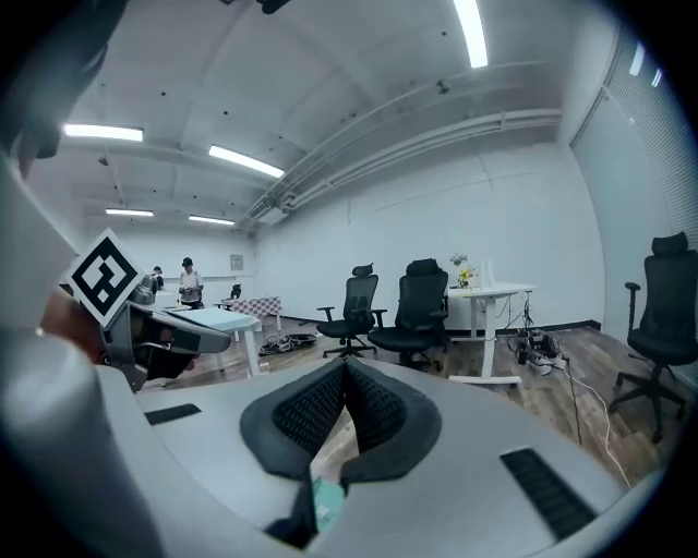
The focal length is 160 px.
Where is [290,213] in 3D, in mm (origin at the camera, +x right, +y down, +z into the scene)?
(-1543, -1734, 4265)

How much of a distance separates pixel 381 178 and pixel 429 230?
1.319 metres

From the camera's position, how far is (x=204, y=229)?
4098 millimetres

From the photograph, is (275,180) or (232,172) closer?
(232,172)

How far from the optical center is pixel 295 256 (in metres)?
4.100

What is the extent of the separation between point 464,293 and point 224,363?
8.854 ft

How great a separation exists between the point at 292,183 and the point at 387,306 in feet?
10.433

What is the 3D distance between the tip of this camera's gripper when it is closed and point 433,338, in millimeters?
1213

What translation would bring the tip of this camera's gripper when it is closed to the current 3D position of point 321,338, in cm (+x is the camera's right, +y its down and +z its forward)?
(-41.6, 99.4, 252.4)

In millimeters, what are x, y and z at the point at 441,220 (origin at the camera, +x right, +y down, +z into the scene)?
(1368, -798, 2131)

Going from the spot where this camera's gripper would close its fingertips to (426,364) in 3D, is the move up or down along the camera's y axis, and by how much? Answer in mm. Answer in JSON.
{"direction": "down", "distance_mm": 752}

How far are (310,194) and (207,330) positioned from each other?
11.264 feet

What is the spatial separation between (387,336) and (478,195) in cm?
224.5

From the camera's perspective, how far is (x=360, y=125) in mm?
2136

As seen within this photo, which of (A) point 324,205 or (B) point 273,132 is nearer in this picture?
(B) point 273,132

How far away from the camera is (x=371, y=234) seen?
2.822 m

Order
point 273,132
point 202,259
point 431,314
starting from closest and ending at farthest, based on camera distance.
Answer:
point 431,314, point 273,132, point 202,259

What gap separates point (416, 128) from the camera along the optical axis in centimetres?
206.4

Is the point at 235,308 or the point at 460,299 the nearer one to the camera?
the point at 460,299

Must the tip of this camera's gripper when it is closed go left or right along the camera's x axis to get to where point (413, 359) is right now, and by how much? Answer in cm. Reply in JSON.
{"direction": "right", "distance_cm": 71.3}

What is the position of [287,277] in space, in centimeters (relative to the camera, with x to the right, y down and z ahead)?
(-159.9, 4.4, 430.9)

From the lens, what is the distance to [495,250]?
1.696 metres

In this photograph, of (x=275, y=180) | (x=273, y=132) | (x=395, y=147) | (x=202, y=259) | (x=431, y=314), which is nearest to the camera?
(x=431, y=314)

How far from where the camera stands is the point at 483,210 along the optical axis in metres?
1.763

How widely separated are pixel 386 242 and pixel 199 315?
2588mm

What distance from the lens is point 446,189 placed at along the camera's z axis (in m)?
2.048

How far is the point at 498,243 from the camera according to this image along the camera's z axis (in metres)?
1.663
